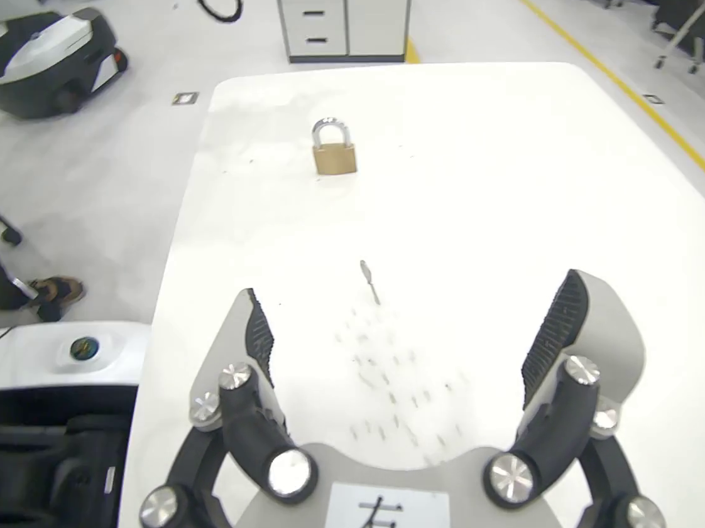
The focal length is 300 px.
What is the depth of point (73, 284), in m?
1.009
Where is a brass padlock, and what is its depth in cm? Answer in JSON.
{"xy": [333, 158], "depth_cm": 32.3}
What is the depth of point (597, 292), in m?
0.090
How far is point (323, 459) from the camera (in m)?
0.060
